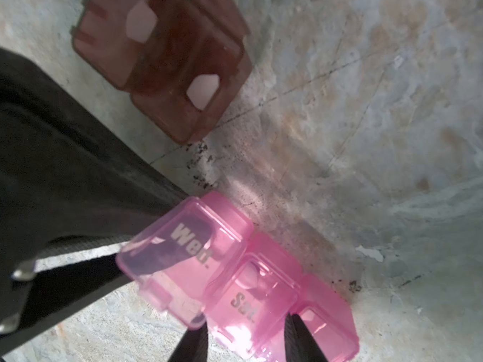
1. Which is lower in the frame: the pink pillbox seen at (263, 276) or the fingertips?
the fingertips
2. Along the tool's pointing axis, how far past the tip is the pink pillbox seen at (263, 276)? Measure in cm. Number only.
0.7
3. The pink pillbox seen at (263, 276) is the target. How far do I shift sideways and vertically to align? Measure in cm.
0.9 to the right; 1.9 up
